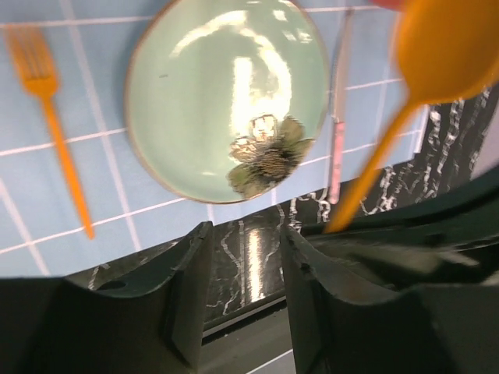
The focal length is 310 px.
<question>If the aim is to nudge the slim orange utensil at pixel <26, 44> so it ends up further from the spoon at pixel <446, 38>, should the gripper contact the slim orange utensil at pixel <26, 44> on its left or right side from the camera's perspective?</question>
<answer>right</answer>
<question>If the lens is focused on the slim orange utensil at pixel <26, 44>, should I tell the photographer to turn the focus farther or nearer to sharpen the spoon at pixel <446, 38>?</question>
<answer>nearer</answer>
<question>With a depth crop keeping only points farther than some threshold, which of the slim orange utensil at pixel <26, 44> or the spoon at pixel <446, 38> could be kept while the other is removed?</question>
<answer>the slim orange utensil</answer>
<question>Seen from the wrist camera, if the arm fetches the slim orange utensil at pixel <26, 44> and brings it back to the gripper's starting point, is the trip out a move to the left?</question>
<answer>yes</answer>
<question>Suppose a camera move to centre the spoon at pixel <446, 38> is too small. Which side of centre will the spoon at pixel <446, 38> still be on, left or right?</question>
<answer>right</answer>
